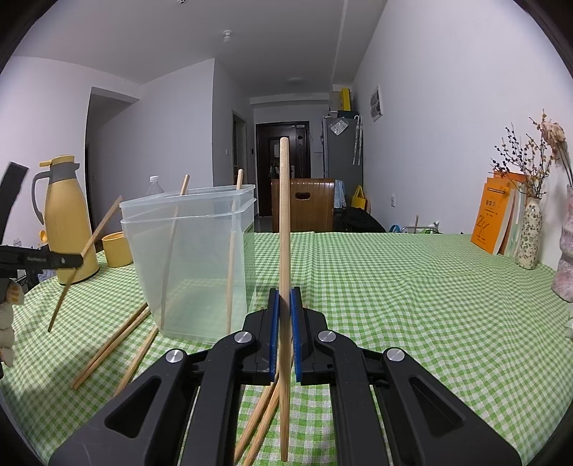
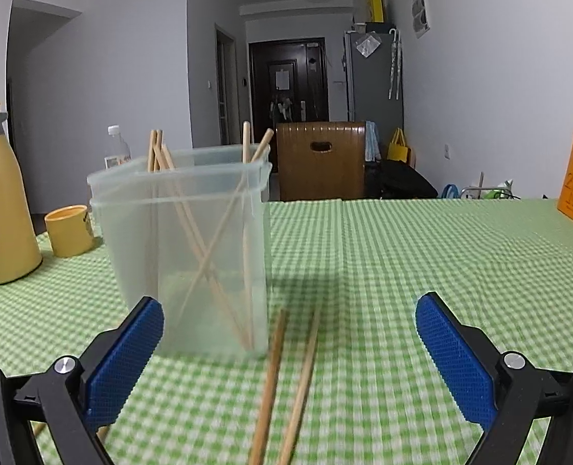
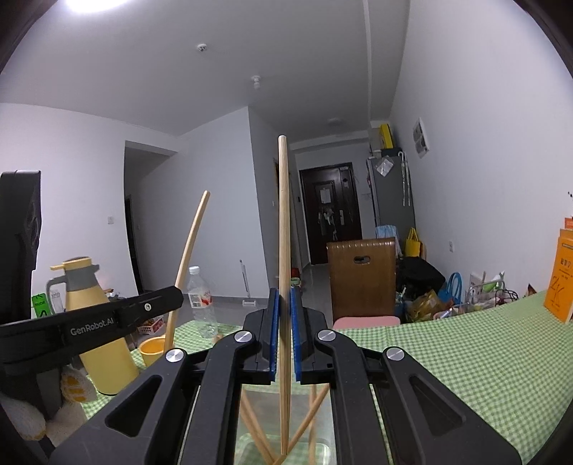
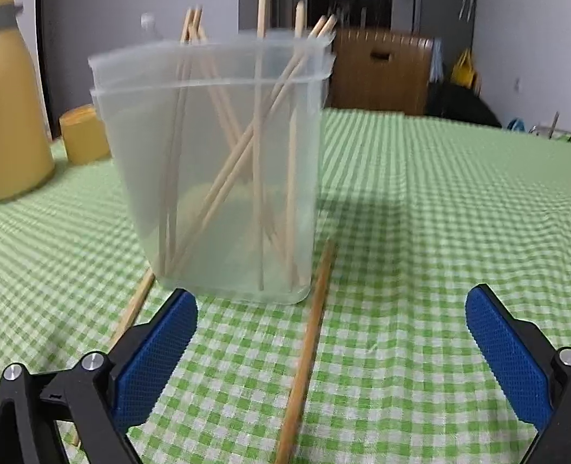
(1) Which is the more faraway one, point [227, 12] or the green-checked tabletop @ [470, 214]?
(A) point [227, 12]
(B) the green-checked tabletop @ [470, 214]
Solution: A
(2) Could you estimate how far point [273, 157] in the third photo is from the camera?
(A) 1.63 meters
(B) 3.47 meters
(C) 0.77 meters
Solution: B
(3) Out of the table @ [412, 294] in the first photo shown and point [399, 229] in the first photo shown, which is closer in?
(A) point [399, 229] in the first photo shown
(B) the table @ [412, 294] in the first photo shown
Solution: B
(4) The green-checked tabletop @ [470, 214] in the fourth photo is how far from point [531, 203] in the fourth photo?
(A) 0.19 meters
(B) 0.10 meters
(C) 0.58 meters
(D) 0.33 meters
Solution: B
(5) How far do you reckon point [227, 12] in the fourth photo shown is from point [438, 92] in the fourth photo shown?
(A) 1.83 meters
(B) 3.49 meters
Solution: A
